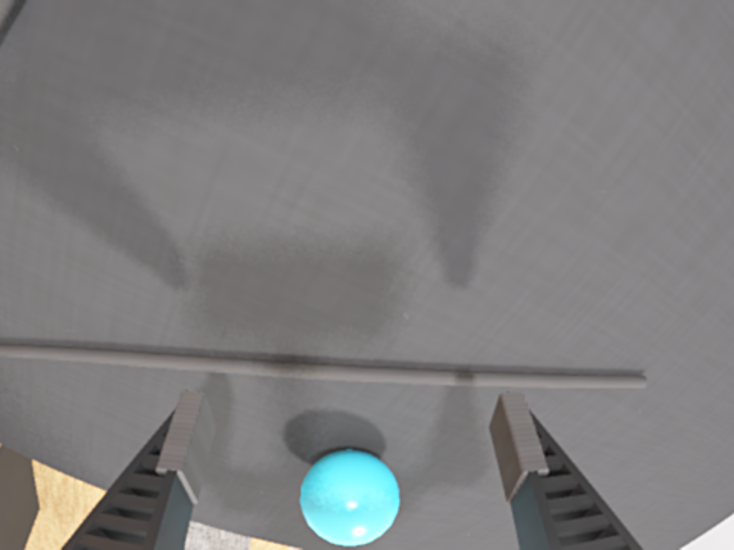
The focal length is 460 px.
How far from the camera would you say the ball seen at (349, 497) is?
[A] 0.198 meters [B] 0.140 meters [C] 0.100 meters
A
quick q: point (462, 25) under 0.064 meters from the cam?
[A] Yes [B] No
B
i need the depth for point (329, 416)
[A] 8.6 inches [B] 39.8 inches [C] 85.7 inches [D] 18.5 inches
A
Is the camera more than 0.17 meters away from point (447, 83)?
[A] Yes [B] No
B
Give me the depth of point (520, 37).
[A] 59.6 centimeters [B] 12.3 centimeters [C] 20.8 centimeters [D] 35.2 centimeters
B
